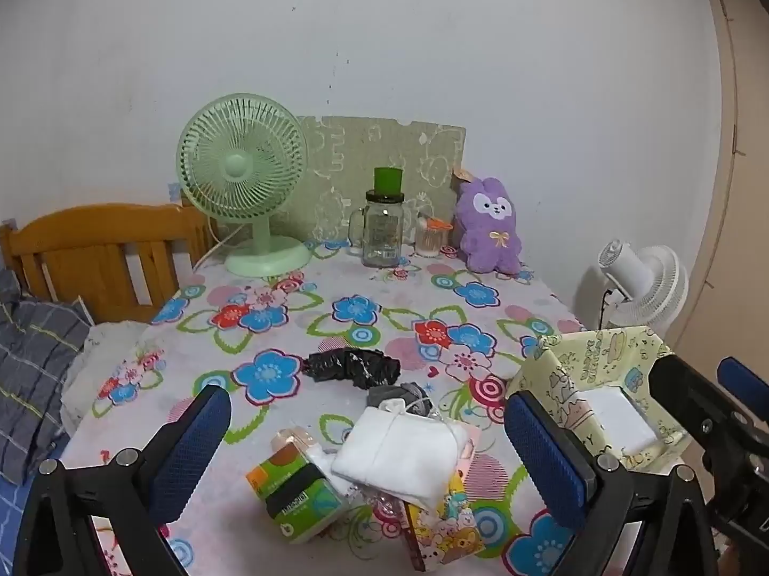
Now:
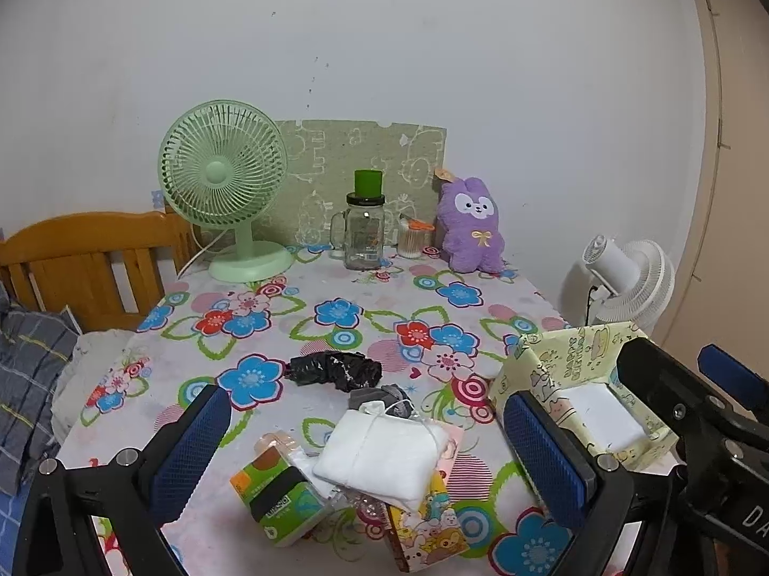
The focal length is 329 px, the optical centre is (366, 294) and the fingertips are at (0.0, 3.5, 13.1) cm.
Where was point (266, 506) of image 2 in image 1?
[282, 503]
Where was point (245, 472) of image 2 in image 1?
[261, 468]
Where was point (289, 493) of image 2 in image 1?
[307, 490]
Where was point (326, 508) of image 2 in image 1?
[343, 505]
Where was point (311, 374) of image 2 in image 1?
[329, 370]
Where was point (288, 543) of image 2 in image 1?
[304, 540]
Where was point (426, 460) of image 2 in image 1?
[446, 459]
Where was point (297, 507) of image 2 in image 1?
[314, 504]
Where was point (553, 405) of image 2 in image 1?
[572, 406]
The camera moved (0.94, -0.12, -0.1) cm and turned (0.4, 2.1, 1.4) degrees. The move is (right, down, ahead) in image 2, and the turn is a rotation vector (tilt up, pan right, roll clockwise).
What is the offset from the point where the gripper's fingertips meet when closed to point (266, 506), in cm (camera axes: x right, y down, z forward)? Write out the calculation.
Same point in image 1: (282, 503)
Lens distortion: too large to triangulate
Depth ~ 20.1 cm
Right of the camera ~ -7.5 cm
Down from the camera ~ 16.0 cm
Offset = (right, down, depth) - fingertips = (-7.5, 16.0, 20.1) - (0.0, 3.5, 13.1) = (-7.5, 12.5, 7.0) cm
Between the fingers? no
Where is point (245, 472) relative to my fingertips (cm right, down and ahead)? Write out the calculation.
Same point in image 1: (261, 468)
Lens distortion: too large to triangulate
Depth ~ 22.6 cm
Right of the camera ~ -9.9 cm
Down from the camera ~ 14.6 cm
Offset = (right, down, depth) - fingertips = (-9.9, 14.6, 22.6) - (0.0, 3.5, 13.1) = (-9.9, 11.1, 9.5) cm
Between the fingers? no
